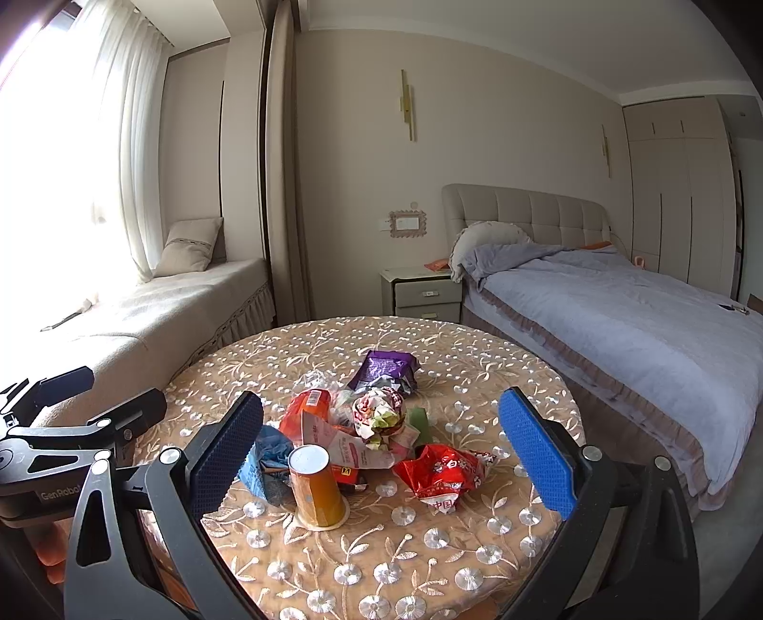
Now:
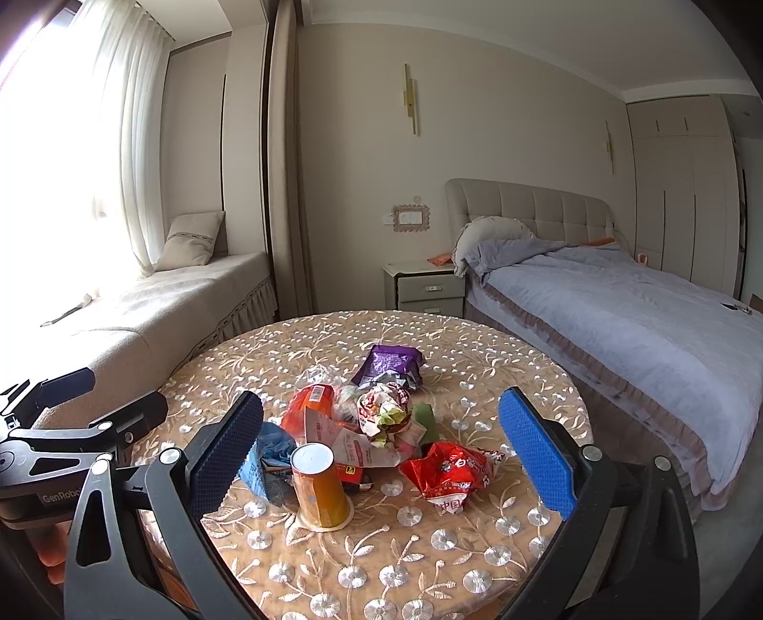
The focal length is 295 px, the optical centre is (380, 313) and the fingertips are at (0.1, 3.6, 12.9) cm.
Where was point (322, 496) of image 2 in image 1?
[318, 496]
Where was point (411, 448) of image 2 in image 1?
[405, 450]
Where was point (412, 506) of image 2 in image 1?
[406, 506]
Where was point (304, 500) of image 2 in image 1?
[301, 499]
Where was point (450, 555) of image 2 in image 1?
[442, 553]
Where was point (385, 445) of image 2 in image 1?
[379, 447]
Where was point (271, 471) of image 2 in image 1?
[269, 473]
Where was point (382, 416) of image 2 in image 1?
[376, 419]
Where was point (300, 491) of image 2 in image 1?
[297, 491]
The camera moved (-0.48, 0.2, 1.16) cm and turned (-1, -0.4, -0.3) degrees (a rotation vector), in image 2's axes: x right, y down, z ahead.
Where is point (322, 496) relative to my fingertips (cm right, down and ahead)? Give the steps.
Match in image 1: (318, 496)
Lens distortion: too large to triangulate
Estimated depth ≈ 21.0 cm
Right of the camera ≈ -4.9 cm
Down from the camera ≈ 15.5 cm
Offset = (right, down, depth) − fingertips = (-4.9, 15.5, 21.0) − (0.1, 3.6, 12.9) = (-5.0, 11.9, 8.1) cm
If I closed now, would that point be between the fingertips? no
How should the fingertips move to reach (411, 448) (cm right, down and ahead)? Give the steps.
Match in image 1: (405, 450)
Lens distortion: small
With the camera's turn undone = (405, 450) rotated by (1, 0.4, 0.3) degrees = (406, 444)
Parallax in x = 406 − 411 = -5 px, too small to triangulate
Estimated depth ≈ 30.5 cm
Right of the camera ≈ 3.5 cm
Down from the camera ≈ 15.1 cm
Offset = (right, down, depth) − fingertips = (3.5, 15.1, 30.5) − (0.1, 3.6, 12.9) = (3.4, 11.5, 17.6) cm
If I closed now, would that point be between the fingertips? no
